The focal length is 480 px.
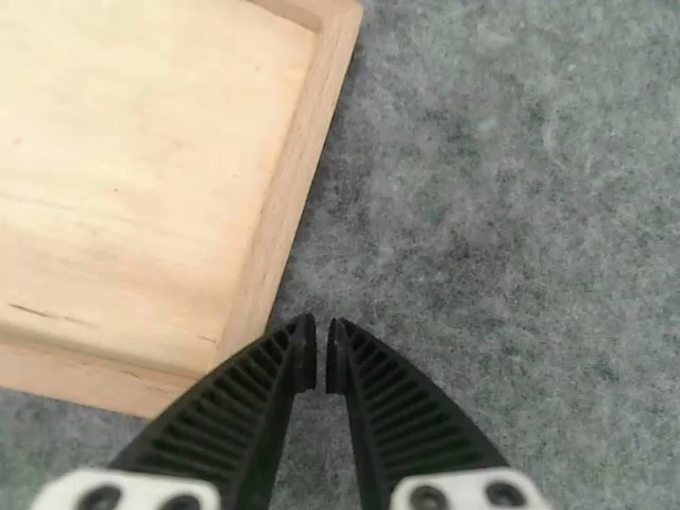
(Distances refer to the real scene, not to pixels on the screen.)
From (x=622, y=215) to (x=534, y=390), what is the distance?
6.9 cm

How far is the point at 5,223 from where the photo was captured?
0.12 m

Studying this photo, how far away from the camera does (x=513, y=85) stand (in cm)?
16.2

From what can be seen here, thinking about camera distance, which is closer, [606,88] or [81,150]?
[81,150]

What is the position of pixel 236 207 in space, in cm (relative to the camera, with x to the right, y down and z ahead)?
(-3.2, -1.3, 13.3)

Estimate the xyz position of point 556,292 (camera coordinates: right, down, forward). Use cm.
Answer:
(6.8, 1.2, 15.9)

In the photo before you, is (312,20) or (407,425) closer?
(407,425)

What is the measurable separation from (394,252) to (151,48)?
0.288ft

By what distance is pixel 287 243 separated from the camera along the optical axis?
0.13 meters

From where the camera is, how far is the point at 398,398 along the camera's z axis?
0.10 metres

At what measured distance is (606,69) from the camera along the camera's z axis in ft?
0.56

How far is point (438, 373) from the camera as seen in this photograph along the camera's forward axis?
0.15m

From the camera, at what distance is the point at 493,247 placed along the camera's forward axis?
0.15m

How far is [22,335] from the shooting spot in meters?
0.12

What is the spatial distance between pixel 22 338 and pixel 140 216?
0.04m

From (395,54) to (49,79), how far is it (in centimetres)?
9.7

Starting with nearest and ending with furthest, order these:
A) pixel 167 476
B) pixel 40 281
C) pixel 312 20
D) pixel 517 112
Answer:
pixel 167 476, pixel 40 281, pixel 312 20, pixel 517 112

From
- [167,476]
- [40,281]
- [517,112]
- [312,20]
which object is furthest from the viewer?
[517,112]

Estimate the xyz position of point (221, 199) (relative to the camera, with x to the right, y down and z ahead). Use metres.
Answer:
(-0.035, -0.015, 0.131)

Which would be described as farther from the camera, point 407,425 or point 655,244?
point 655,244

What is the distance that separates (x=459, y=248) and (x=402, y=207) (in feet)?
0.07

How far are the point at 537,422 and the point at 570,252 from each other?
5.7cm

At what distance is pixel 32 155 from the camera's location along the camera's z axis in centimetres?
11.6
